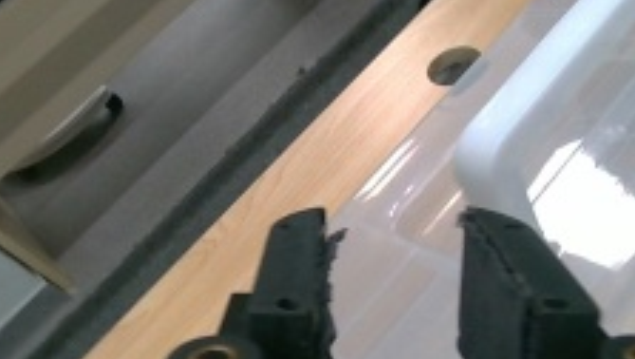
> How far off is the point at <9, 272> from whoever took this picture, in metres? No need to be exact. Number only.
1.39
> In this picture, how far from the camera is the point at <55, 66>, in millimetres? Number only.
1342
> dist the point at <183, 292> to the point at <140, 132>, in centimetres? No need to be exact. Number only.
139
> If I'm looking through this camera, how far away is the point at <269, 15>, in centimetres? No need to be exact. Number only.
193
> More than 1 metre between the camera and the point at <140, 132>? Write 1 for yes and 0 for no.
1
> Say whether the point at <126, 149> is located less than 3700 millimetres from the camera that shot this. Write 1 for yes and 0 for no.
1
